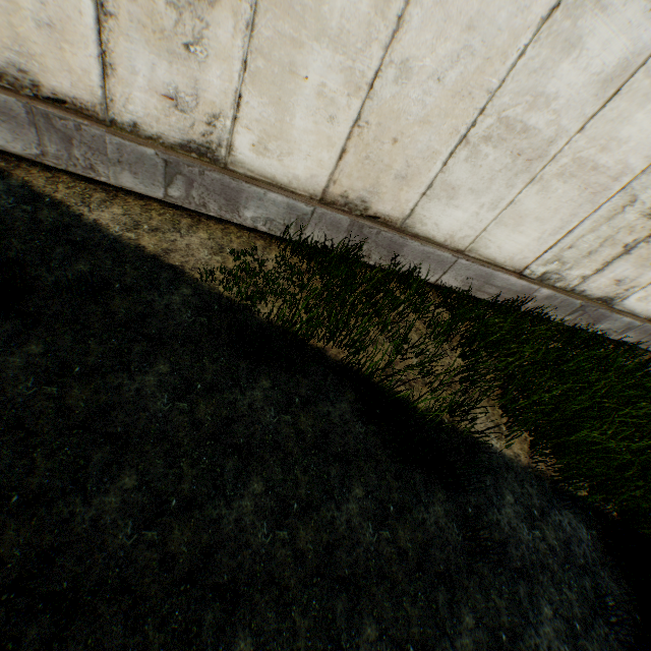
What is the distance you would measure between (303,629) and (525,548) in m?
2.60

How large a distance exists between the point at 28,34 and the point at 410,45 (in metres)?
3.44

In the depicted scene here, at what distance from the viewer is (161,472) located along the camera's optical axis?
2631 millimetres

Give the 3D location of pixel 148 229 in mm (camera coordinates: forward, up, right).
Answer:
(4012, 1185, -2188)

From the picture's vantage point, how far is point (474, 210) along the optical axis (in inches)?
177

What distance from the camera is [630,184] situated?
14.0 ft

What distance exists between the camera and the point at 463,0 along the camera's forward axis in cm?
282

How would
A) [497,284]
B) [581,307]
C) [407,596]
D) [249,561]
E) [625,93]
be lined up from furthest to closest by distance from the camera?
[581,307]
[497,284]
[625,93]
[407,596]
[249,561]

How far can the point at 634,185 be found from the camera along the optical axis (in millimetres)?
4289

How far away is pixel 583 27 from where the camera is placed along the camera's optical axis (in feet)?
9.84

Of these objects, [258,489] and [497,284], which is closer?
[258,489]

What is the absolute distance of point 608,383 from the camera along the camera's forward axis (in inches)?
209

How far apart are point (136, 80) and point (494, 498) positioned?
19.2 feet

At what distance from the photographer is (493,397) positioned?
477cm

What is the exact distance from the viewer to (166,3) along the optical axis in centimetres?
277

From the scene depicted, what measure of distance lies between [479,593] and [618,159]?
5.14 m

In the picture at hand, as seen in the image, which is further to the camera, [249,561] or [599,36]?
[599,36]

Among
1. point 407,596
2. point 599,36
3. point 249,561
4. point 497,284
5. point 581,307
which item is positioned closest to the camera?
point 249,561

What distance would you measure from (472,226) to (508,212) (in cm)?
48

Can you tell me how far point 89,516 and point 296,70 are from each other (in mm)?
4177

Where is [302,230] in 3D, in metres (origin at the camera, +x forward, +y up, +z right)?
(4.61, 1.35, -0.32)

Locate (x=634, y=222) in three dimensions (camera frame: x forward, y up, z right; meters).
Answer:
(4.76, 1.51, 4.51)

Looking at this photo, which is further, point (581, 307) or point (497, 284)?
point (581, 307)
